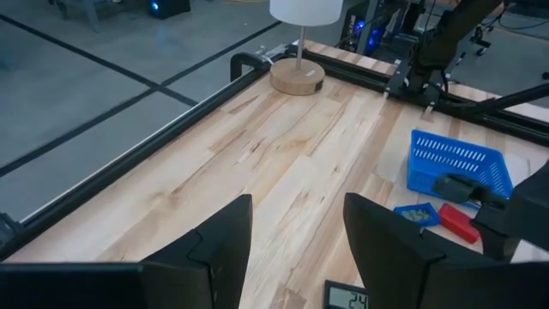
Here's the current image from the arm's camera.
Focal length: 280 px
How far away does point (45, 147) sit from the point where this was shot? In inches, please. 69.2 in
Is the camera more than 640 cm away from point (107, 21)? Nope
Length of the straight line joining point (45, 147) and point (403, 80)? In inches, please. 82.3 in
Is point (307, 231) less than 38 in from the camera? Yep
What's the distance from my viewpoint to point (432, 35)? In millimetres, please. 584 mm
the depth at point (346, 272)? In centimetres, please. 37.9 cm
